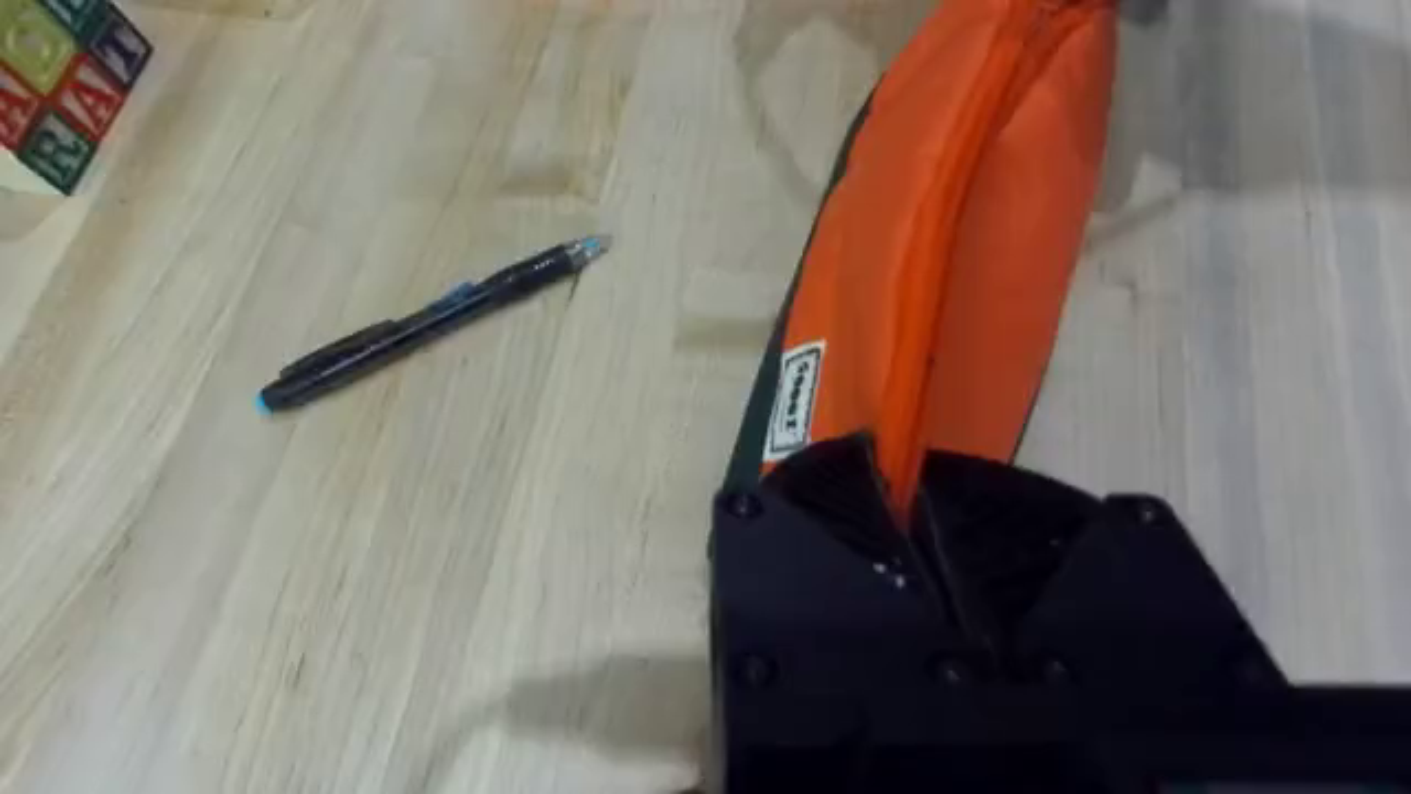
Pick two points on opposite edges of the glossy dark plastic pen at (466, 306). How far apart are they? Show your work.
Real span ~ 14.7 cm
Edge pixels: (258, 401), (610, 241)
Span in the image = sqrt((610 - 258)**2 + (401 - 241)**2) = 387 px
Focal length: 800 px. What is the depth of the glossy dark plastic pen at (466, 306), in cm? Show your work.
Distance from the camera = focal length * real span / span in the image = 800 * 14.7 / 387 = 30.4 cm
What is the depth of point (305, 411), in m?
0.306
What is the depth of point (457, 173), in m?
0.349
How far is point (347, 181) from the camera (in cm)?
35.2
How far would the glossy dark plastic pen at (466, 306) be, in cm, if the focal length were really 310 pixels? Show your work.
Distance from the camera = focal length * real span / span in the image = 310 * 14.7 / 387 = 11.8 cm
